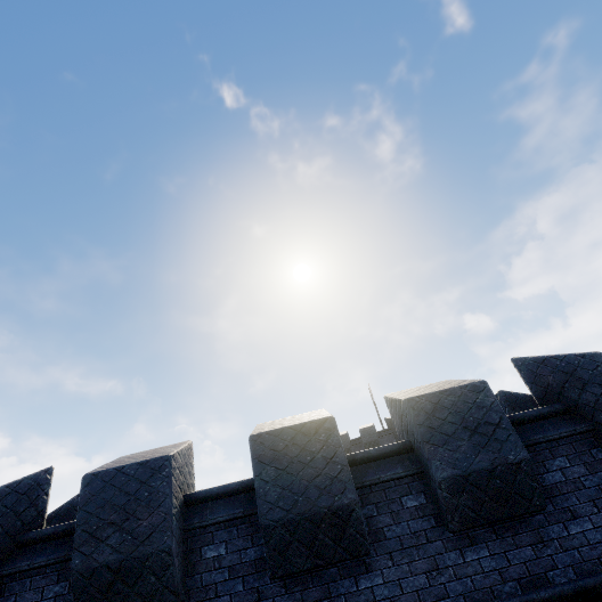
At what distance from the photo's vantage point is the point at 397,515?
5.37m

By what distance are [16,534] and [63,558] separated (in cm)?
99

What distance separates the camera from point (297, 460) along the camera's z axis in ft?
17.6

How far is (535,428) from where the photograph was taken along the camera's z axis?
19.7 feet

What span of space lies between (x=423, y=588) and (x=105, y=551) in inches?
167

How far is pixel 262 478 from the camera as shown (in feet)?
17.2

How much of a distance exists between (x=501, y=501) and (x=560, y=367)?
2611 millimetres

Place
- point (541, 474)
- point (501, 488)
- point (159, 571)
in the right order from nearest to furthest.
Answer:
1. point (159, 571)
2. point (501, 488)
3. point (541, 474)

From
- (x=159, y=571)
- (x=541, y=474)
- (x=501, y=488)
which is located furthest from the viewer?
(x=541, y=474)

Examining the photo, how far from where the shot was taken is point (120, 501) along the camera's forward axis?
5.16 meters

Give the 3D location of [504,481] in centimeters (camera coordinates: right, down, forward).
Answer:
(279, 251, 520)

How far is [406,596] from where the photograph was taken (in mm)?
4865

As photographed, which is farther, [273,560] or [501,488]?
[501,488]

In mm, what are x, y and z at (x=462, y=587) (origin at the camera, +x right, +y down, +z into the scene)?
(2079, 3747, 4899)

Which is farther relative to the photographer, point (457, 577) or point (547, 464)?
point (547, 464)

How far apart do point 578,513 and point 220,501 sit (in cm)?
512

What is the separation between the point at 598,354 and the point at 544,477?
2156 millimetres

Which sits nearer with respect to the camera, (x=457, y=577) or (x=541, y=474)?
(x=457, y=577)

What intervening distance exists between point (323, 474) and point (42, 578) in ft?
14.0

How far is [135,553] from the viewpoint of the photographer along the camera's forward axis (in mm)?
4806

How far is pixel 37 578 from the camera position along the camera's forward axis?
511 centimetres

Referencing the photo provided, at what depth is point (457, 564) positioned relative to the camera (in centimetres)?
503

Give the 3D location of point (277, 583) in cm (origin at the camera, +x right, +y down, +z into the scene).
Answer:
(-33, 384, 499)
